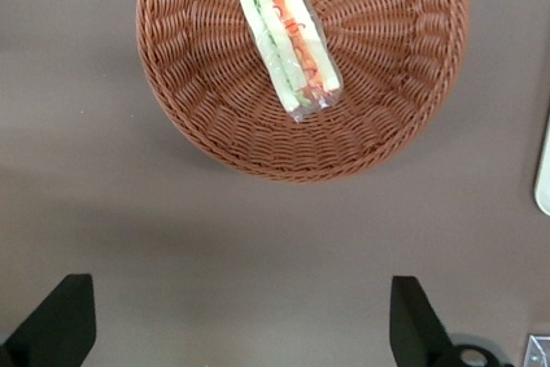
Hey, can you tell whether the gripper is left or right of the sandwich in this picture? left
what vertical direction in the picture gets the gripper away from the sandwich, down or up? down
